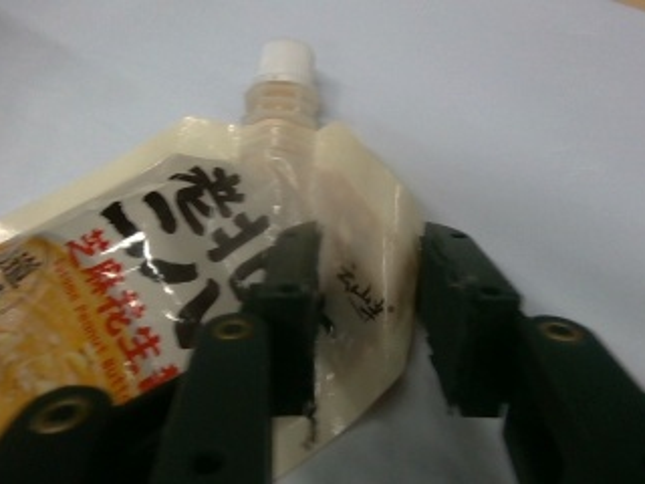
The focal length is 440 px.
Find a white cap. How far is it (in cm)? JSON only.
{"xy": [287, 55], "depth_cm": 12.6}
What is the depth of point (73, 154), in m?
0.14
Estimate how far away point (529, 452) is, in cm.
6.5
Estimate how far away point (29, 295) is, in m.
0.10
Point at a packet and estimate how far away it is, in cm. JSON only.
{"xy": [67, 297], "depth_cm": 9.7}
